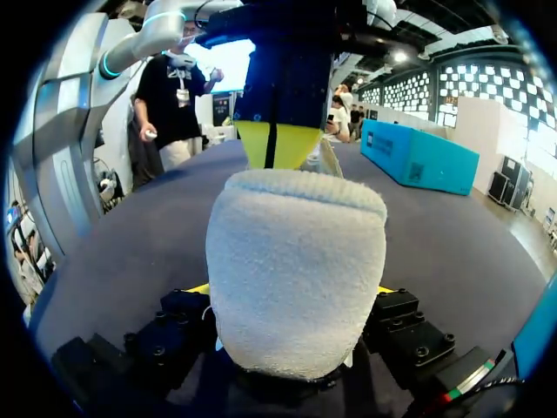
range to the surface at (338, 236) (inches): 1.9
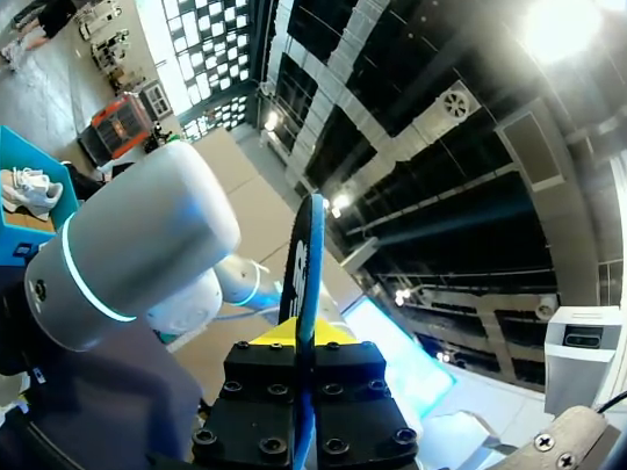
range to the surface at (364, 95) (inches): 183.7
